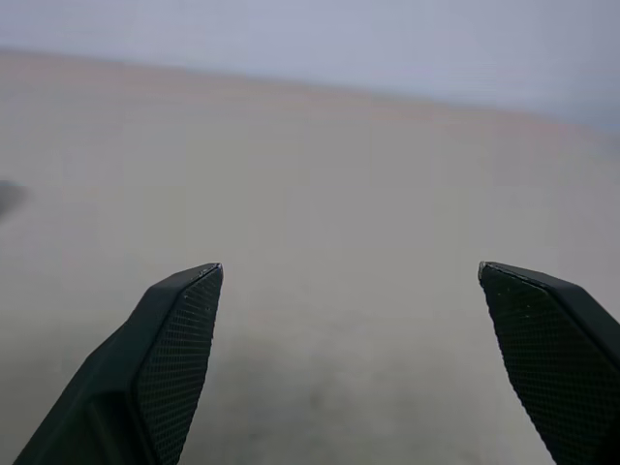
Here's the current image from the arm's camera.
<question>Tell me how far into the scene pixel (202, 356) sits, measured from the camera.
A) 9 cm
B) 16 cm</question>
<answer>A</answer>
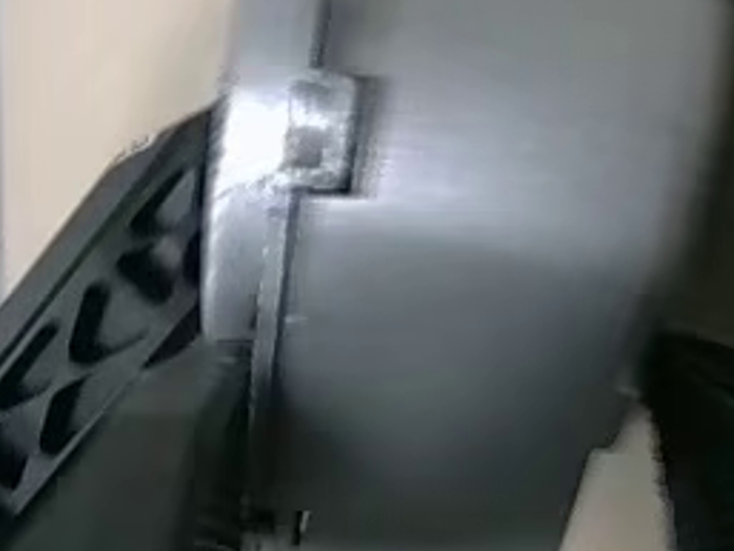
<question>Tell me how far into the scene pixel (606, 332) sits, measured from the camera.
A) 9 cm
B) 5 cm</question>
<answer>A</answer>
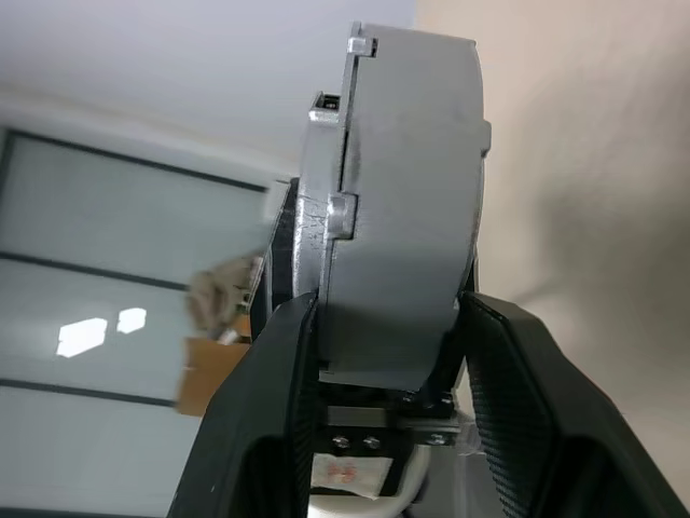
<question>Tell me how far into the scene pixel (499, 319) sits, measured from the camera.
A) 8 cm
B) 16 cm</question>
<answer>A</answer>
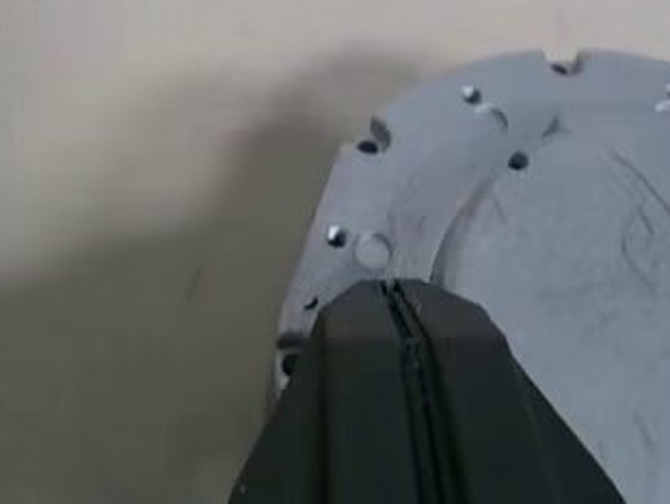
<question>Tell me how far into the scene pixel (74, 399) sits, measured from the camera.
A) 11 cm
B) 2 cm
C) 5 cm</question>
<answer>A</answer>
